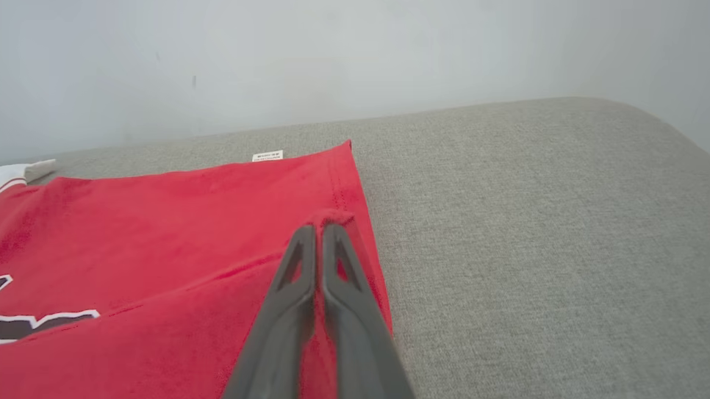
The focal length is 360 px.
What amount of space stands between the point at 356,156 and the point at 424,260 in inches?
4.50

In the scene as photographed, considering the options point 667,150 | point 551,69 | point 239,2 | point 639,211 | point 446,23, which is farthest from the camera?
point 551,69

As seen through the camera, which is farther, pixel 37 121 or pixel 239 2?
pixel 37 121

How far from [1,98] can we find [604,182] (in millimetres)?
653

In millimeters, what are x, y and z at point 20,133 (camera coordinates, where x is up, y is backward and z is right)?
(91, -458, -451)

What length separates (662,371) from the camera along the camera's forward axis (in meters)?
0.158

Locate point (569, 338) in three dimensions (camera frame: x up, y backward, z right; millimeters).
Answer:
(-65, -169, 100)

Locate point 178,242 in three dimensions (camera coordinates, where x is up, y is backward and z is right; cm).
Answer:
(-2.7, -21.9, -11.1)

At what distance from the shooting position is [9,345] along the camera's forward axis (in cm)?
16.1

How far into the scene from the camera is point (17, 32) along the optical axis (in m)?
0.387

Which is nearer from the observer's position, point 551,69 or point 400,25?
point 400,25

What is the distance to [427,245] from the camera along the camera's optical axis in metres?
0.213

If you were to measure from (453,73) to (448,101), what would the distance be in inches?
1.40

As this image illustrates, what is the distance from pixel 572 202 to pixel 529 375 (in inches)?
5.14

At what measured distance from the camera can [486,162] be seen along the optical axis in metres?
0.278

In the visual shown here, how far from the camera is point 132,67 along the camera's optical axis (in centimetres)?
42.8

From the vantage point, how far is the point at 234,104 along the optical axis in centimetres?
47.2

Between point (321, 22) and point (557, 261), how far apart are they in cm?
35.5

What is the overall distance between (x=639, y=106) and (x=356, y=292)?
0.623 meters

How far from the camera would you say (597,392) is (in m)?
0.151

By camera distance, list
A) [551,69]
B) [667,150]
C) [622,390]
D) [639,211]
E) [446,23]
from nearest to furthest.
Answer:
[622,390]
[639,211]
[667,150]
[446,23]
[551,69]

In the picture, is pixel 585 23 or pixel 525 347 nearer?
pixel 525 347

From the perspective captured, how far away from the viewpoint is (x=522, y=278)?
7.68 inches
